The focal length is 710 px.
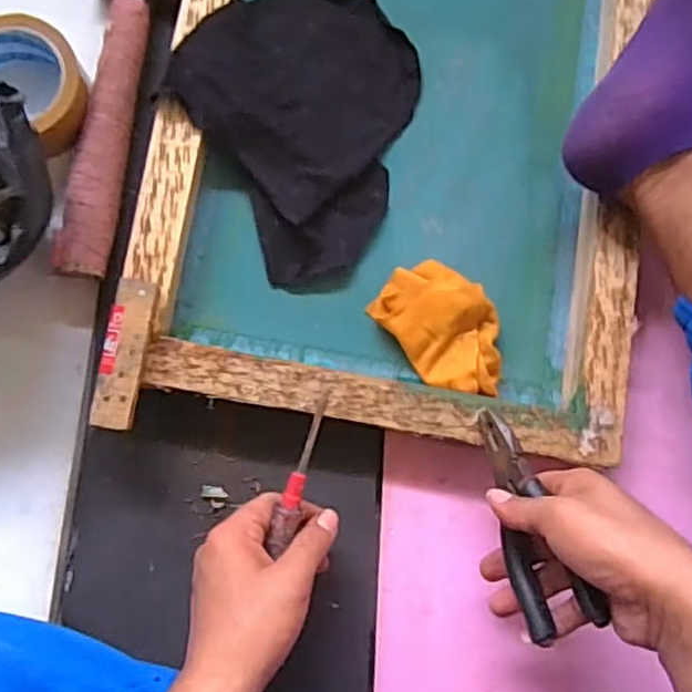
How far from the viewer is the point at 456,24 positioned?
587mm

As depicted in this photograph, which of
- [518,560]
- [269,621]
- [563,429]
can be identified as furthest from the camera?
[563,429]

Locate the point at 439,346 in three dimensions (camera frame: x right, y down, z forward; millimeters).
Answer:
(70, -1, 541)

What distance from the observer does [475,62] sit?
58.3 centimetres

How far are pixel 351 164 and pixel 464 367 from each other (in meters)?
0.182

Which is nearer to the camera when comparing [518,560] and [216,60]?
[518,560]

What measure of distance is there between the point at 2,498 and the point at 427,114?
443 mm

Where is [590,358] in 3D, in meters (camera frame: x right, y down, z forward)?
(0.181, 0.008, 0.533)

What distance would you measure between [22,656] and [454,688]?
29.3 centimetres

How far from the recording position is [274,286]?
55.1cm

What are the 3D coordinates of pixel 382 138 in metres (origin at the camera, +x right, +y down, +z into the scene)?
(0.029, -0.168, 0.565)

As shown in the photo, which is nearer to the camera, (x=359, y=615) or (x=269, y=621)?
(x=269, y=621)

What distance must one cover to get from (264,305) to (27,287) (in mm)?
181

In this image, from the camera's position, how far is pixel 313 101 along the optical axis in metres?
0.552

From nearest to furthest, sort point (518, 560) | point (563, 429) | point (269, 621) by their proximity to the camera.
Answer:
1. point (269, 621)
2. point (518, 560)
3. point (563, 429)

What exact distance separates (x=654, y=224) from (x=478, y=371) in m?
0.163

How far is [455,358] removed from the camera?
53.7 cm

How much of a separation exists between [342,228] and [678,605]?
33.3 centimetres

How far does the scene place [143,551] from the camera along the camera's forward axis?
523mm

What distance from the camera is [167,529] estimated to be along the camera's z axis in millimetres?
526

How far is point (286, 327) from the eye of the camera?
55.1 cm

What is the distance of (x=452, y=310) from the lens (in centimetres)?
53.3
